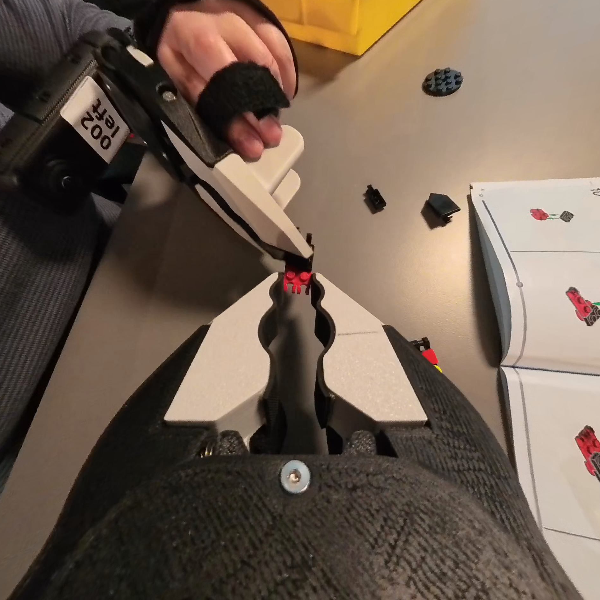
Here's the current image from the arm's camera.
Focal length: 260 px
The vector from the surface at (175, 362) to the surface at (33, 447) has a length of 18 cm.
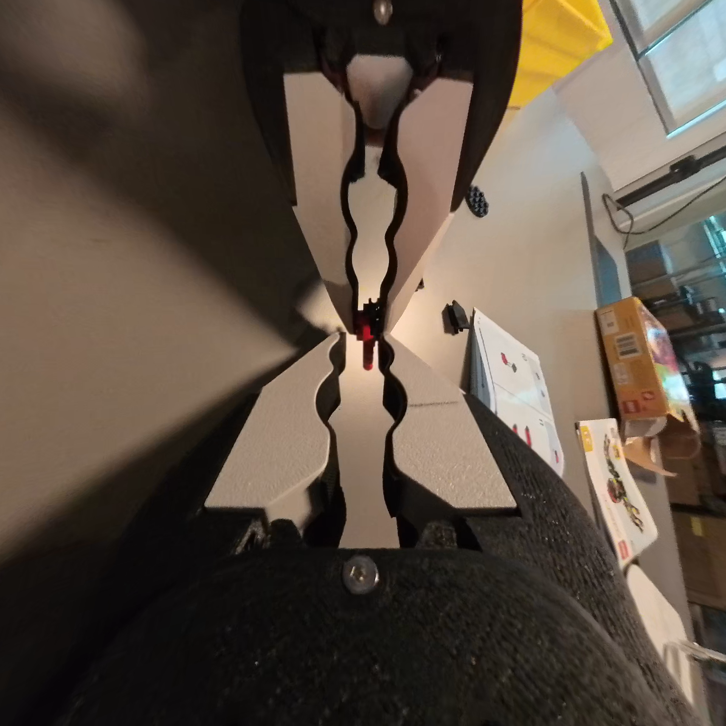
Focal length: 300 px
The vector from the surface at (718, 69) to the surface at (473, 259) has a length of 349 cm.
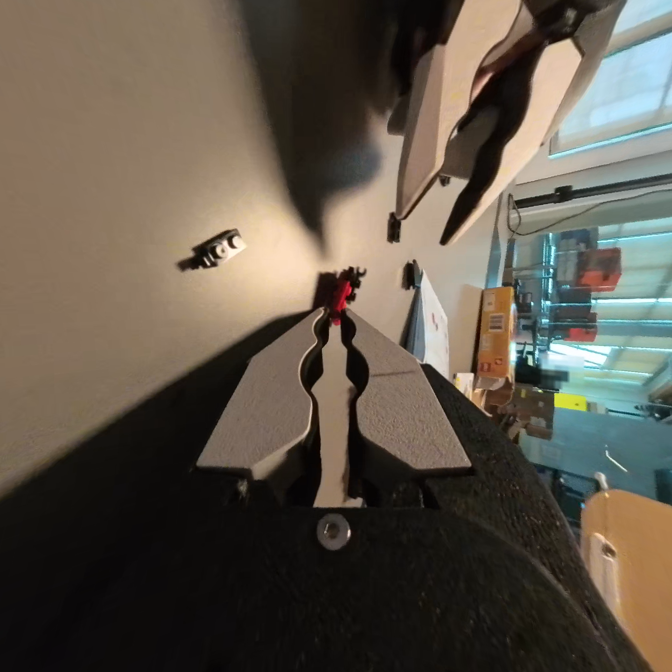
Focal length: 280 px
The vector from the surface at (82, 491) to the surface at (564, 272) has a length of 424 cm.
